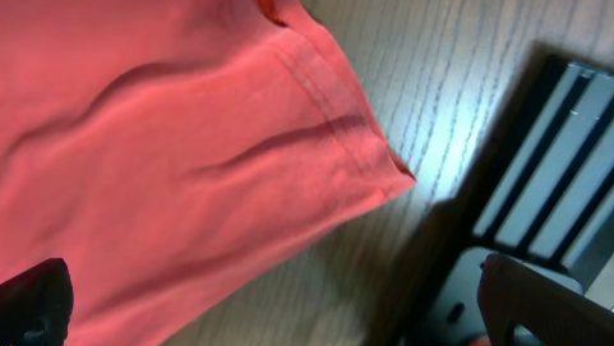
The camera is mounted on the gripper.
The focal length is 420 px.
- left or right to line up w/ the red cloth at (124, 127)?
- left
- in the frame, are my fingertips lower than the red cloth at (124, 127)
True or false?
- true
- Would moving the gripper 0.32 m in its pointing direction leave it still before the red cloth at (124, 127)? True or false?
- false
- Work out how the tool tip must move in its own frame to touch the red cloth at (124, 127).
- 0.089 m left, 0.025 m down, 0.155 m forward
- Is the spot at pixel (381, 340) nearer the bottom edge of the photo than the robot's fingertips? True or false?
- true
